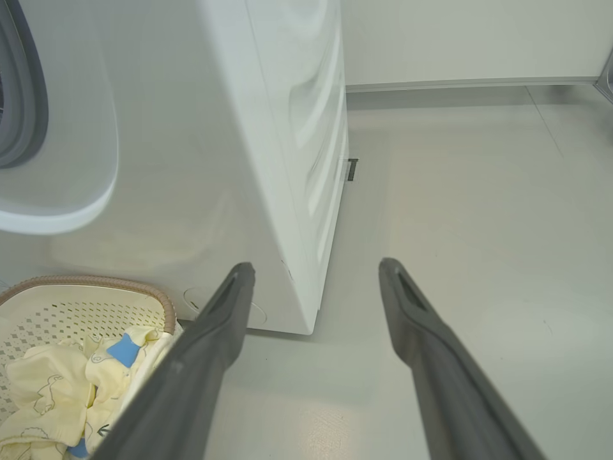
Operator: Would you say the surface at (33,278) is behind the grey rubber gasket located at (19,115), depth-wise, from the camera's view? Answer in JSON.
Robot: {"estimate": true}
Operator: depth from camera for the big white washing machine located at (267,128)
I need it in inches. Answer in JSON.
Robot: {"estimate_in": 8.9}
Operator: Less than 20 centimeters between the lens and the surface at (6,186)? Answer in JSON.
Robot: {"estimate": false}
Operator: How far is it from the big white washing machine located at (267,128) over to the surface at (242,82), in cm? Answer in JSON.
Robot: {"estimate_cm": 4.4}
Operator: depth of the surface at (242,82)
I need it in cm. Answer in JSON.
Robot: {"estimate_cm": 18.5}
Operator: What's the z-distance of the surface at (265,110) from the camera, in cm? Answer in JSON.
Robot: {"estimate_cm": 21.9}
